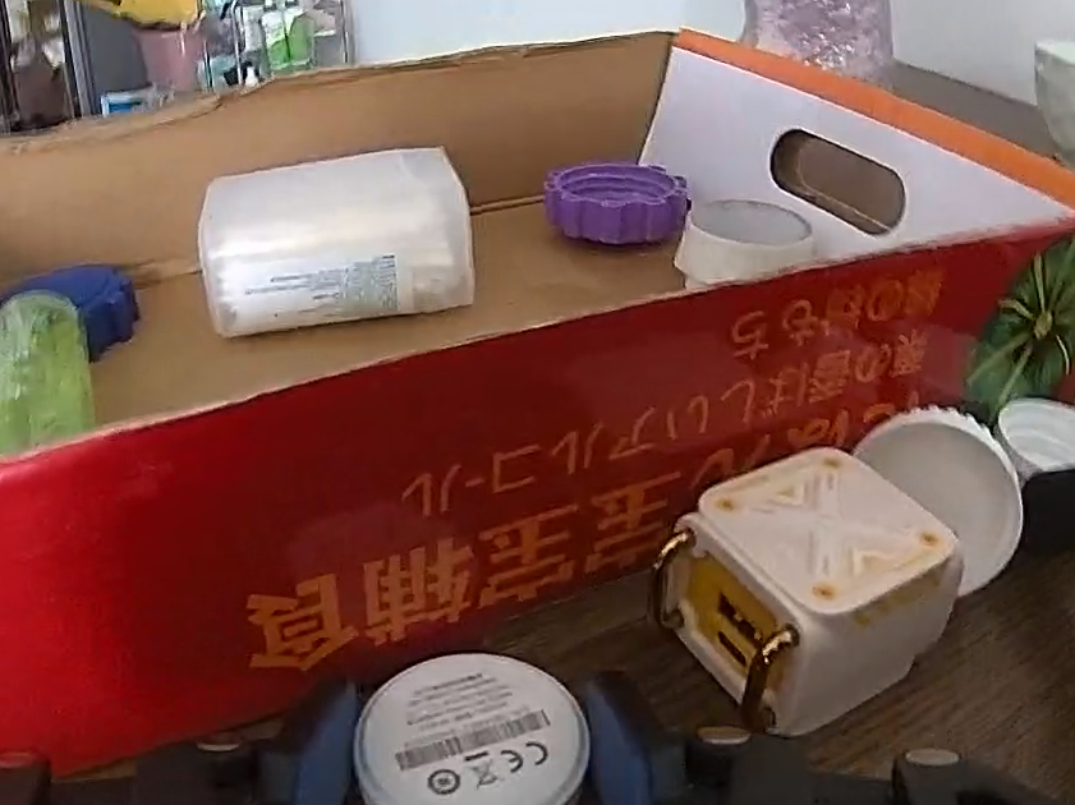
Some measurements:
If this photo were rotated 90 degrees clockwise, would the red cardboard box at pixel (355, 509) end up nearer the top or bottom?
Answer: top
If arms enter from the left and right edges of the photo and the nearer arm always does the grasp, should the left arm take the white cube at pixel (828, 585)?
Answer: no
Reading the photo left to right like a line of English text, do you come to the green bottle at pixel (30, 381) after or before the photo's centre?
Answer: before
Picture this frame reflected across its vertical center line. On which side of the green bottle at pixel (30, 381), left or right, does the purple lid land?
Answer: left
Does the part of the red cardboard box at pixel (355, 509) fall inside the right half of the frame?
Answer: no
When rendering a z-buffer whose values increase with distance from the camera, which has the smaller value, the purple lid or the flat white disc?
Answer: the flat white disc
